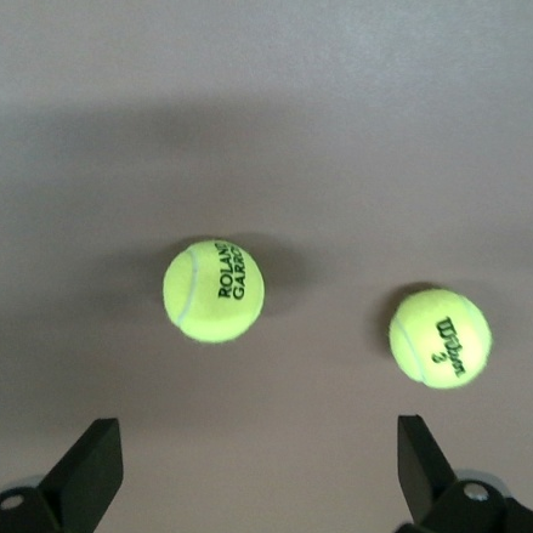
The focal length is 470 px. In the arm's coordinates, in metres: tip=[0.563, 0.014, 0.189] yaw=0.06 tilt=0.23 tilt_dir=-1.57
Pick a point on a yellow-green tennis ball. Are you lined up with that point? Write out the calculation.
Yellow-green tennis ball: at (213, 282)
Going straight down, the gripper lands at: (275, 249)
Offset right in the picture ≈ -0.036 m
Offset up in the picture ≈ -0.001 m
Picture right, in the arm's axes = (cos(yaw), sin(yaw)) = (cos(0.06), sin(0.06)) = (0.998, 0.060)
Picture up, in the arm's axes = (-sin(yaw), cos(yaw)) = (-0.060, 0.998)
Move = offset right × picture right + offset up × picture up = -0.036 × (0.998, 0.060) + (-0.001) × (-0.060, 0.998) = (-0.036, -0.003) m
Goal = tip + move = (0.563, 0.014) + (-0.036, -0.003) = (0.527, 0.011) m
Distance to move = √((-0.036)² + (-0.003)²) = 0.036 m
Lined up (within 0.02 m)? 0.036 ≥ 0.02, so no
